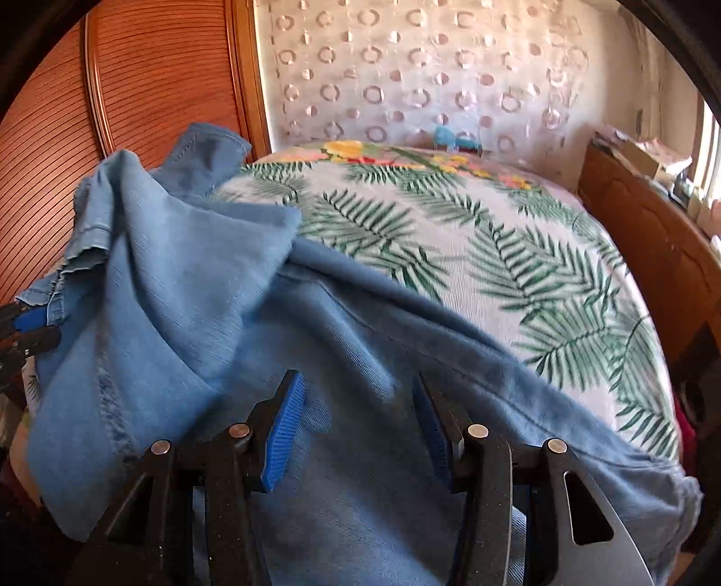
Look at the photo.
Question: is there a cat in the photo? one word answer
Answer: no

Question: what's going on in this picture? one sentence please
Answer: a black gripper with blue pads is in front of some blue denim clothing lying on a bed with a leaf-patterned cover.

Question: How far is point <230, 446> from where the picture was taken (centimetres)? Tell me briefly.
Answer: Around 7.1 cm.

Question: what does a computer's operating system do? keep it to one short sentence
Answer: it manages the hardware and lets other programs run.

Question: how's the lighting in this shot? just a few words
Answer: soft daylight, darker near the bottom

